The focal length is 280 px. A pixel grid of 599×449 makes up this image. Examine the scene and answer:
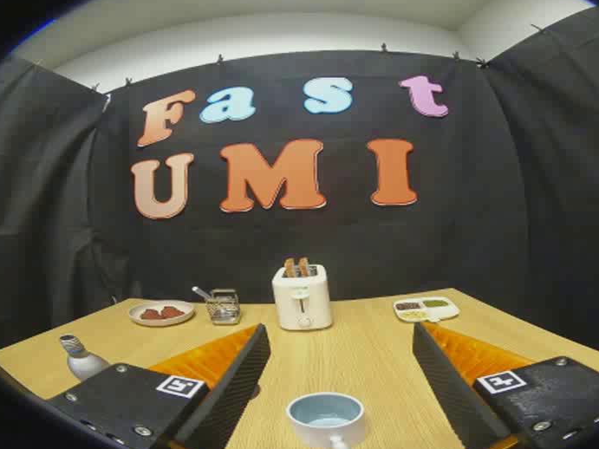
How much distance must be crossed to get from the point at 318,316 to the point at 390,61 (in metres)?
1.035

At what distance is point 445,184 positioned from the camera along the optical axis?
844 mm

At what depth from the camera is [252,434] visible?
9.75 inches

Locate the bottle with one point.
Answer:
(81, 359)

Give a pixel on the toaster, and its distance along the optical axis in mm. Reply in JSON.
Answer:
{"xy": [302, 296], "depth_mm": 583}

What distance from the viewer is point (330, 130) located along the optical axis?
0.870 meters

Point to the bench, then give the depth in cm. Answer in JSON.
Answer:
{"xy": [367, 348], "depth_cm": 47.8}

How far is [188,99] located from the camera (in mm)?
909

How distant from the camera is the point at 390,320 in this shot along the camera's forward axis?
0.619 meters

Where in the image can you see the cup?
(326, 419)

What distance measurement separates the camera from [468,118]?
85.7 centimetres

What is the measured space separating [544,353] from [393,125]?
0.860 m

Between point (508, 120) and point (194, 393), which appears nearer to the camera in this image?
point (194, 393)

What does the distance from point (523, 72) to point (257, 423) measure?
1445 mm

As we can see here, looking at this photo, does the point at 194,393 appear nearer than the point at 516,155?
Yes

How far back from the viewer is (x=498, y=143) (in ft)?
2.742

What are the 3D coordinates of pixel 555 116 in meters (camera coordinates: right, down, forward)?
(0.904, -0.465, 0.631)

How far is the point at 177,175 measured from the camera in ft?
2.934

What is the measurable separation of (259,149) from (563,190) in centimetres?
106.7

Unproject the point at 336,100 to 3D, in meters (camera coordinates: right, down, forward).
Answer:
(0.116, -0.482, 0.874)

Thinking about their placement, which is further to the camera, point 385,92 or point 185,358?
point 385,92
